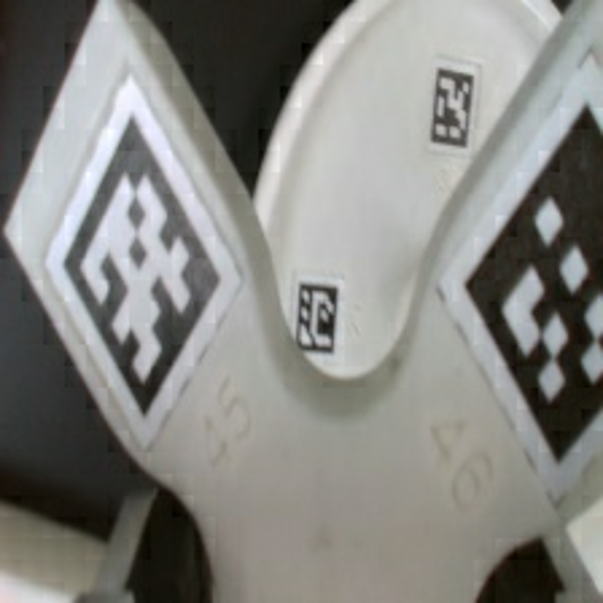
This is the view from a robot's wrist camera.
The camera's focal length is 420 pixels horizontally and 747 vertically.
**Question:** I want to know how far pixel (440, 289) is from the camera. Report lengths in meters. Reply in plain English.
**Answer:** From the viewpoint of this photo, pixel (440, 289) is 0.064 meters away.

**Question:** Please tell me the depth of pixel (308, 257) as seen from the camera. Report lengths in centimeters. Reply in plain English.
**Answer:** From the viewpoint of this photo, pixel (308, 257) is 20.3 centimeters away.

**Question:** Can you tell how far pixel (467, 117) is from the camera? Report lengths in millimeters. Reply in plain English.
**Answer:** Pixel (467, 117) sits 213 millimeters from the camera.

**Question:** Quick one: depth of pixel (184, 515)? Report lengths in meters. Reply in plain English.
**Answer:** Pixel (184, 515) lies at roughly 0.075 meters from the camera.

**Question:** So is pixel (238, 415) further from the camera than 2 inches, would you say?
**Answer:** Yes

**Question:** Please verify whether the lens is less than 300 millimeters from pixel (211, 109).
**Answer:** Yes

